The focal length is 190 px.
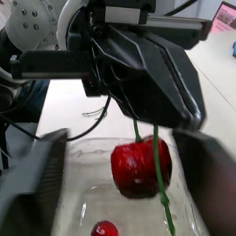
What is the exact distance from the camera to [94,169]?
0.993ft

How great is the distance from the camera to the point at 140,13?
10.1 cm

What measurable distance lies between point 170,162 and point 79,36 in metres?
0.085

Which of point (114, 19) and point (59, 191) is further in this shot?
point (114, 19)

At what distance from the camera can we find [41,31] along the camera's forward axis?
19.1 centimetres

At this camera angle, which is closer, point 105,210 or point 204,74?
point 105,210

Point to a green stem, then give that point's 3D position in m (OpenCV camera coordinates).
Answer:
(157,164), at (0.016, 0.019, 0.081)

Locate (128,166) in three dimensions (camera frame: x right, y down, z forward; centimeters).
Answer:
(0.4, 2.1, 8.6)

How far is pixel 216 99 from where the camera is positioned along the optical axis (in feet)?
1.366

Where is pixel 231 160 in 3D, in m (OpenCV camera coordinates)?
(0.041, 0.015, 0.072)

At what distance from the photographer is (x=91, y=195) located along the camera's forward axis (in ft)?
0.898

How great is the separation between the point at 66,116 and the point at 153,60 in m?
0.358

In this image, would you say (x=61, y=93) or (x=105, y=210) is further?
(x=61, y=93)

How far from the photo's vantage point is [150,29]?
0.113m

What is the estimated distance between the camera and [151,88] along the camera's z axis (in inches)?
2.54

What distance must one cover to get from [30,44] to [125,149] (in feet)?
0.575

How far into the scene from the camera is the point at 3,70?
22.9 cm
